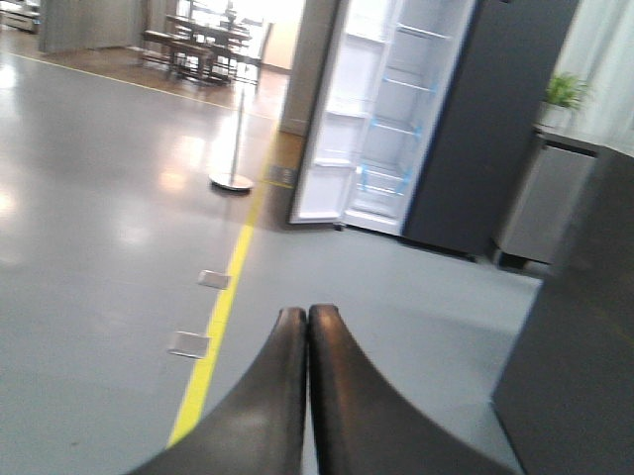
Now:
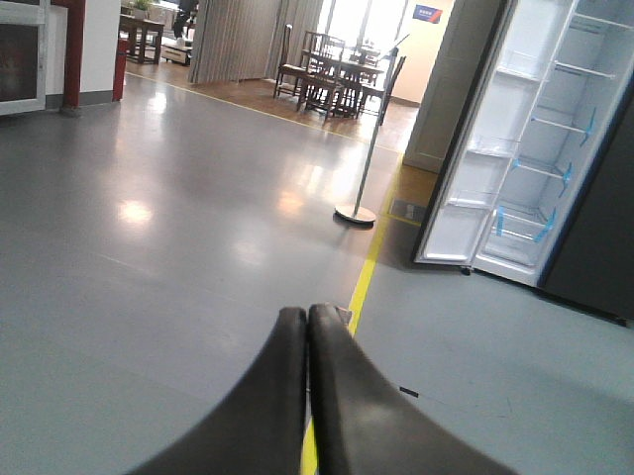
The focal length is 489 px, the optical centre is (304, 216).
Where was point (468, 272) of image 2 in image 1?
[340, 228]
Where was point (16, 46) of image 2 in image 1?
out of view
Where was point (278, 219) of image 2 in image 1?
[153, 193]
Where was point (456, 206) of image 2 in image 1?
[322, 166]
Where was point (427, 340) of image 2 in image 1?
[304, 294]
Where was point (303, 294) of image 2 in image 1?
[183, 265]
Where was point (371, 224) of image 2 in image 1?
[248, 190]
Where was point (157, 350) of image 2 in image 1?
[21, 340]
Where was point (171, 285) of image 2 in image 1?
[34, 272]
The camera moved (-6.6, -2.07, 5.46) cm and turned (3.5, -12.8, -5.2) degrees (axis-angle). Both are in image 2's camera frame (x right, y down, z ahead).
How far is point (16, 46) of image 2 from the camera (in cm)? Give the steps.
Same point in image 1: out of view, so can't triangulate
Estimated depth ≈ 299.7 cm
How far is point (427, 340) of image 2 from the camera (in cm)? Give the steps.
Same point in image 1: (304, 294)
Lens distortion: small
With the camera's turn undone = (304, 294) rotated by (-3.5, 12.8, 5.2) degrees = (407, 332)
Shift in x = 407 - 427 = -20 px
Pixels from centre = 407 - 304 = 103 px
Depth = (focal length * move right - pixels from centre * move ahead) / shift = (489 * (-6.6) - 103 * 5.46) / (-20) = (-3227.4 - 562.38) / (-20) = -3789.78 / (-20) = 189.5 cm
